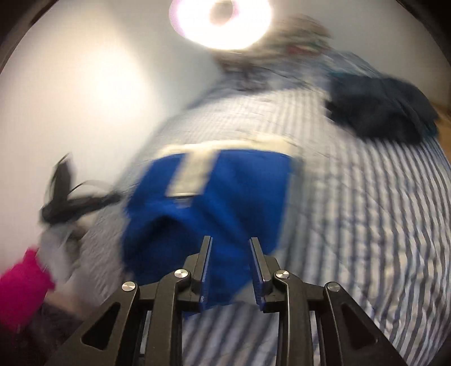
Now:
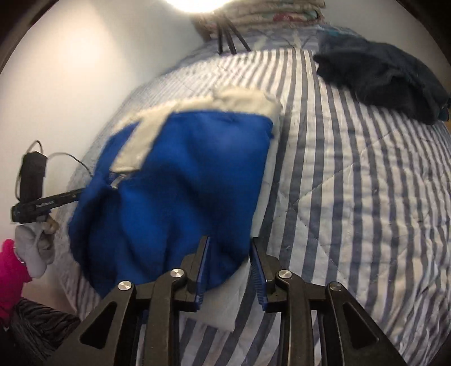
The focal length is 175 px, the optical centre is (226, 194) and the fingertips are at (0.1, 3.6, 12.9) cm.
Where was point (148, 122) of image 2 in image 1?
[194, 155]
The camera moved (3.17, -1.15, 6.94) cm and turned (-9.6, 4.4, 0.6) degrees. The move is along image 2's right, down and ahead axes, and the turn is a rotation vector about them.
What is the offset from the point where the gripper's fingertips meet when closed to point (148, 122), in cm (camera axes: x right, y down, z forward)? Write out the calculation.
Match in image 1: (194, 155)
Lens distortion: too large to triangulate
Estimated depth: about 19.9 cm
Right of the camera: about -10.1 cm
Down from the camera: about -9.4 cm
Offset = (right, down, depth) - fingertips = (-10.1, -9.4, 19.9) - (0.1, 3.6, 12.9) = (-10.2, -13.0, 7.0) cm
Would the fingertips close on that exact spot? no
